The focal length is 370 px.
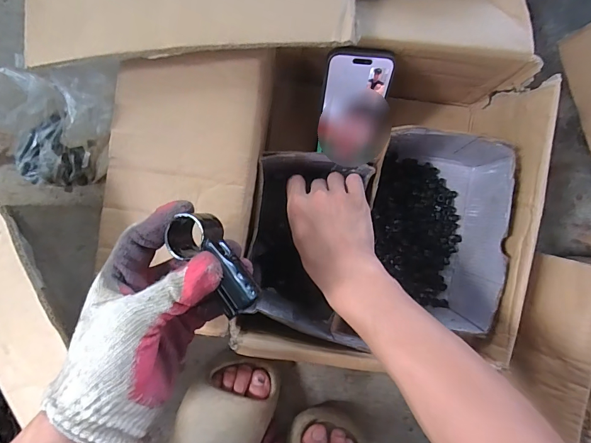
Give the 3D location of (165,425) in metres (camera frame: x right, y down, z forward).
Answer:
(-0.178, 0.279, 0.502)

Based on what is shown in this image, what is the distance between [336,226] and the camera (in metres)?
0.347

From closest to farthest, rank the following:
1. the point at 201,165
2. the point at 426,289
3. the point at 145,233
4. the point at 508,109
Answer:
1. the point at 145,233
2. the point at 201,165
3. the point at 508,109
4. the point at 426,289

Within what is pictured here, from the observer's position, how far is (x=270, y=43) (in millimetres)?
324

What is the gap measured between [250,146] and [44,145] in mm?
277

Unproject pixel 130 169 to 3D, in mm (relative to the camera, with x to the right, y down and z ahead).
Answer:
(-157, -50, 350)

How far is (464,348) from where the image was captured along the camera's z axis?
0.939ft

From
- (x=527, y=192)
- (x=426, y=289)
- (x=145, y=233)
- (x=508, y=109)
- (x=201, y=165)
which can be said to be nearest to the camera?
(x=145, y=233)

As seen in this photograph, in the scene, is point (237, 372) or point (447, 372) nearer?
point (447, 372)

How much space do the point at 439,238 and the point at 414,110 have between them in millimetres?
174

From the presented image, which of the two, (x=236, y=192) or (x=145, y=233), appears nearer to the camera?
(x=145, y=233)

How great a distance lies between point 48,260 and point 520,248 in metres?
0.577

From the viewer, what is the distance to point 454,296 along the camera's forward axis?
1.580ft

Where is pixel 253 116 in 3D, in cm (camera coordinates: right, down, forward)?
(-4.0, -10.1, 35.2)

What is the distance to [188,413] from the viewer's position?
1.459 feet

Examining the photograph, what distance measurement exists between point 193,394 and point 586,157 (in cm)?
61.7

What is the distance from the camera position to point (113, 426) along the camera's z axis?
0.227 metres

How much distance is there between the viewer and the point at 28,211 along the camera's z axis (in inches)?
18.95

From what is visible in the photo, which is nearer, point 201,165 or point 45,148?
point 201,165

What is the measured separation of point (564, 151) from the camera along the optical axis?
52.1 centimetres

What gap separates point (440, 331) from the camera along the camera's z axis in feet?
0.966

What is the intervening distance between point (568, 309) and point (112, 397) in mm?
441

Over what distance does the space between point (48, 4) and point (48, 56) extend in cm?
4.7
